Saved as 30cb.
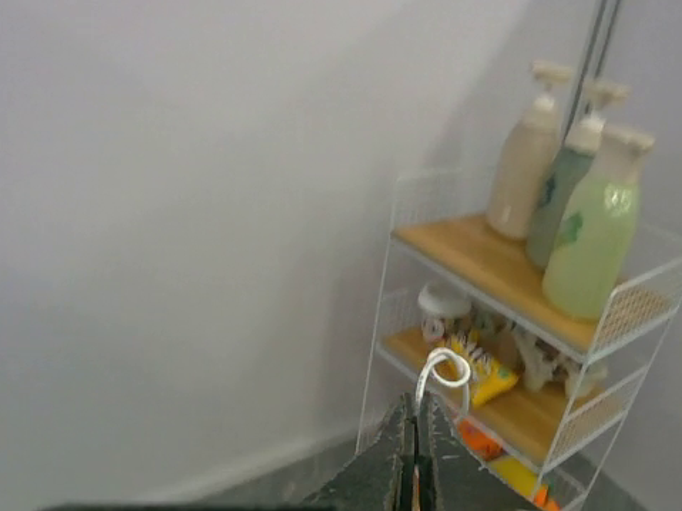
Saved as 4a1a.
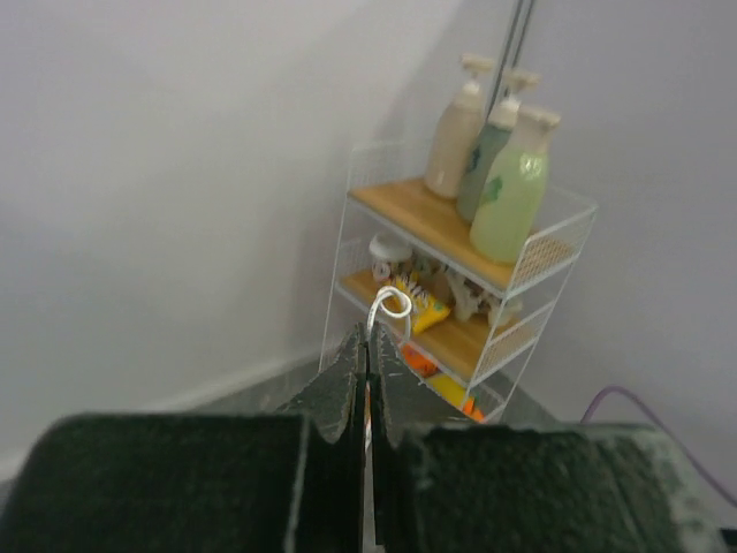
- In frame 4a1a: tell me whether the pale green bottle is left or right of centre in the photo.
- Right
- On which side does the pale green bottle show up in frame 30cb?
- Right
